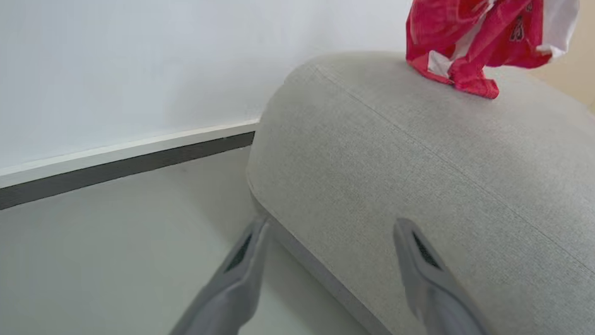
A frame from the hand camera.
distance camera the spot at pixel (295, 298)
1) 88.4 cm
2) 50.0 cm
2
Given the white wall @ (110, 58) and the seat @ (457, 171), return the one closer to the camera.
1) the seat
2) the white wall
1
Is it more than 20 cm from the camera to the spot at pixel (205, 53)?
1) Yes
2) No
1
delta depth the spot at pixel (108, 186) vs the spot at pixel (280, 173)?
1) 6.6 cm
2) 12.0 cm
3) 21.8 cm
2
